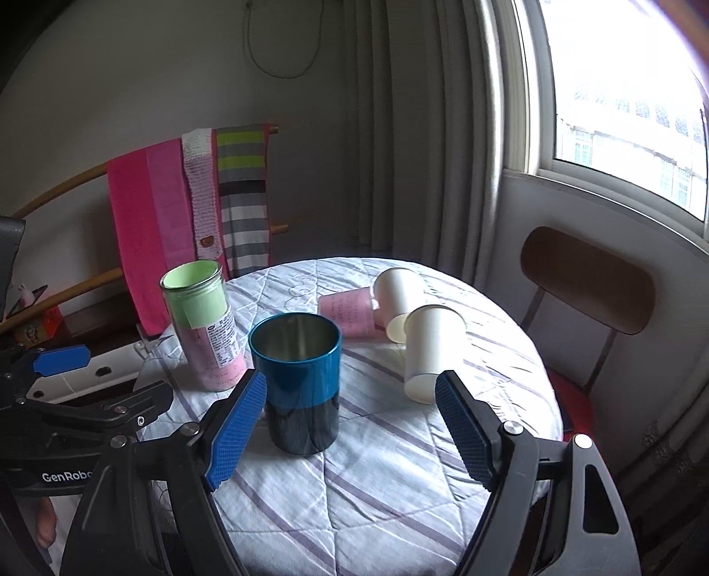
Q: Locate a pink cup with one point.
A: x=348, y=310
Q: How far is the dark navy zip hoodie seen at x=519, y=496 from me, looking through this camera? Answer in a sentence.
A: I can't answer that: there isn't a dark navy zip hoodie in the photo.
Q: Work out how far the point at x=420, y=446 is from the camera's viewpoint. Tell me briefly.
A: Depth: 8 inches.
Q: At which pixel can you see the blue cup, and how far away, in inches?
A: x=299, y=381, 7 inches
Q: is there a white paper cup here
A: yep
